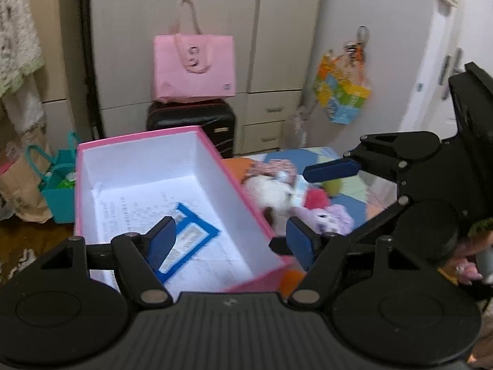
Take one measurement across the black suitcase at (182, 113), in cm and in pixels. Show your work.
Physical span: about 36.4 cm
Edges: (152, 103), (234, 132)
Span in pixels = sqrt((234 - 152)^2 + (132 - 103)^2) = 87 px
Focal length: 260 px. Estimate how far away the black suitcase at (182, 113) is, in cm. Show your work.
Distance from the camera = focal length * physical span / span in pixels = 260 * 36.4 / 87 = 108.8 cm
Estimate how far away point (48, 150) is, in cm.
97.2
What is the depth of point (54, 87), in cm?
95.6
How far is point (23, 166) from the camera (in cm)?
78.3
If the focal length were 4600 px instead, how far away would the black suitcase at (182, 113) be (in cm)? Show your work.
Distance from the camera = focal length * physical span / span in pixels = 4600 * 36.4 / 87 = 1924.6 cm
